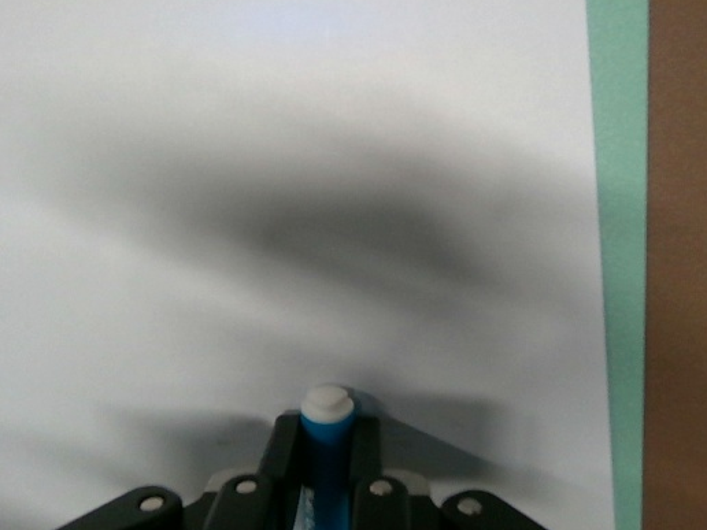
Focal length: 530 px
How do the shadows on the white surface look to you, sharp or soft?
Mostly soft and blurry
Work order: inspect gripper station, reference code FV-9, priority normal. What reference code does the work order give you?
FV-9
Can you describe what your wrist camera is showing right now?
My black gripper fingers are at the bottom of the view, closed around a blue cylindrical object with a white end. Below them is a plain white surface like a sheet of paper, with soft shadows across it. Along the right side there is a green strip and then a brown surface.
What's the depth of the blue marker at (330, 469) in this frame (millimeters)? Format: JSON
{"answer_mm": 152}
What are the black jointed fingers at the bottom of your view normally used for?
Gripping and holding objects
